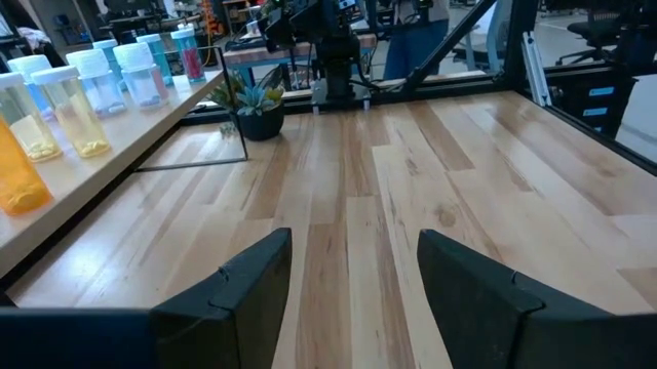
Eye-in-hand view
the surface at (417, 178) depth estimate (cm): 44.8
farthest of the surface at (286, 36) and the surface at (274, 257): surface at (286, 36)
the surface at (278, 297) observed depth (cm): 8.6
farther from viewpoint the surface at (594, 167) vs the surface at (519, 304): surface at (594, 167)
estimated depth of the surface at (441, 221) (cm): 36.6
